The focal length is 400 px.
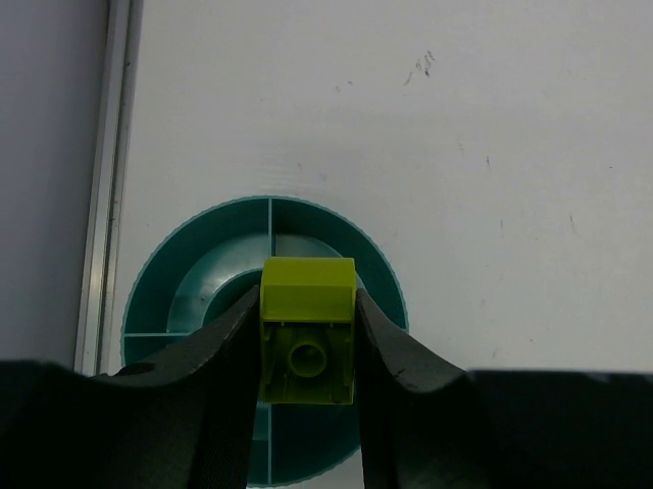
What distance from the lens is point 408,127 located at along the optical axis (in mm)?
341

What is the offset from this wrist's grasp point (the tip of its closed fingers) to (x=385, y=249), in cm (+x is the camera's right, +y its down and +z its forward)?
(5.4, -1.6, 17.1)

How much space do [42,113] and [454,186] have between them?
31.6 centimetres

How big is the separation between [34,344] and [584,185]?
449 millimetres

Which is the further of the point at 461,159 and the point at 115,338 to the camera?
the point at 461,159

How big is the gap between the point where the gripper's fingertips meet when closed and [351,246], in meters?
0.104

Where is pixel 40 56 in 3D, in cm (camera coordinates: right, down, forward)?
(-19.9, -13.3, 27.6)

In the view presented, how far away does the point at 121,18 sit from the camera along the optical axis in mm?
352

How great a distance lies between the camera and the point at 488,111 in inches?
13.83

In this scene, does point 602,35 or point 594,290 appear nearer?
point 594,290

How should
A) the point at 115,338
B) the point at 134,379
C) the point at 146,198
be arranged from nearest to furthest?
the point at 134,379
the point at 115,338
the point at 146,198

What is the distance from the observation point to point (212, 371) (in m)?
0.078

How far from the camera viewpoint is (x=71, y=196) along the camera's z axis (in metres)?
0.311

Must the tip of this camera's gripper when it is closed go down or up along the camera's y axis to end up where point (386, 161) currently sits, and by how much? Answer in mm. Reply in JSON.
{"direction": "up", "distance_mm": 89}

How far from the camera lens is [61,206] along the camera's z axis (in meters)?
0.299

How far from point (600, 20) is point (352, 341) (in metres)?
0.437

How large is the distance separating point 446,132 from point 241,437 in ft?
1.016

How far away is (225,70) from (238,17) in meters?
0.053

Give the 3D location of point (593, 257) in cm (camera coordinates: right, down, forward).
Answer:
(22.7, 0.9, 33.5)

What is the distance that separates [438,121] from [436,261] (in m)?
0.123

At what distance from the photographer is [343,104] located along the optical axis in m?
0.340

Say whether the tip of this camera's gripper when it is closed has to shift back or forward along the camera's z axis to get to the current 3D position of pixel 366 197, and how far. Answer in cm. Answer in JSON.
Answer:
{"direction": "forward", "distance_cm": 17.7}

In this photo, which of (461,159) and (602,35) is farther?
(602,35)

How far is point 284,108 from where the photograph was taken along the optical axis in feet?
1.096

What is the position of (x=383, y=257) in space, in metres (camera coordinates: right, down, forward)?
(0.032, 0.006, 0.223)

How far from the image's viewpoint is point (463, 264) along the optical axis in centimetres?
32.3

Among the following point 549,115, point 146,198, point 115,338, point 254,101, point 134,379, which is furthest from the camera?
point 549,115
